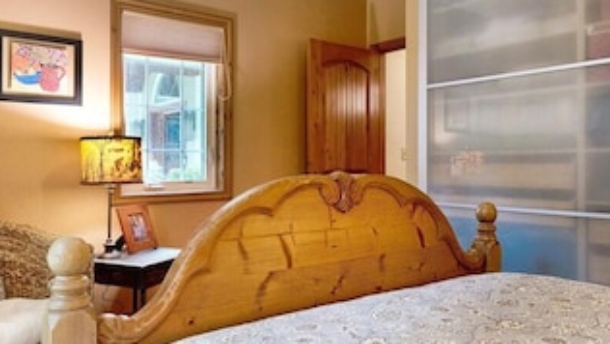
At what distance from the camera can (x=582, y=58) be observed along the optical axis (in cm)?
254

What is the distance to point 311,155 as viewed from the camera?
160 inches

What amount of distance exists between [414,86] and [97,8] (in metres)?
1.96

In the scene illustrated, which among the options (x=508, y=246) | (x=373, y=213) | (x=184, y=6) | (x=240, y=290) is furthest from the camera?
(x=184, y=6)

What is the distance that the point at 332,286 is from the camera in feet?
5.30

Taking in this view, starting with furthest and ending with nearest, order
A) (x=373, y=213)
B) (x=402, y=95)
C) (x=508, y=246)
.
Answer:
1. (x=402, y=95)
2. (x=508, y=246)
3. (x=373, y=213)

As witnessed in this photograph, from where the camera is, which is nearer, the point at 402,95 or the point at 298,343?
the point at 298,343

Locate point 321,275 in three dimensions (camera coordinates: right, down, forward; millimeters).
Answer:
(51, 299, 1588)

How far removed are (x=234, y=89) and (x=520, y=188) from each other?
2006mm

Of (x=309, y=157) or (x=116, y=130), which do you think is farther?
(x=309, y=157)

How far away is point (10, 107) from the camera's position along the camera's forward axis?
9.77 ft

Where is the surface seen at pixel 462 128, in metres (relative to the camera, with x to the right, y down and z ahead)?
(0.91, -0.25, 3.10)

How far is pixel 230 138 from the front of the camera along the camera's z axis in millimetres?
3781

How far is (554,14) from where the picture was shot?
2655 mm

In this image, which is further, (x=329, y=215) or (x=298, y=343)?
(x=329, y=215)

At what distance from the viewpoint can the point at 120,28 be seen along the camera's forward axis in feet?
11.0

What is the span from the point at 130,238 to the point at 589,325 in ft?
8.30

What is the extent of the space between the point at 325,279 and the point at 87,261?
2.33 ft

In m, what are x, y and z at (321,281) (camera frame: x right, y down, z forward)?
(0.05, 0.32, 1.59)

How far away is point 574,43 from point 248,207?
198 centimetres

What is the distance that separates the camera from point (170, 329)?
129cm

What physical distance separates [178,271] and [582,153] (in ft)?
6.80

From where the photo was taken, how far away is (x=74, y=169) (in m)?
3.20
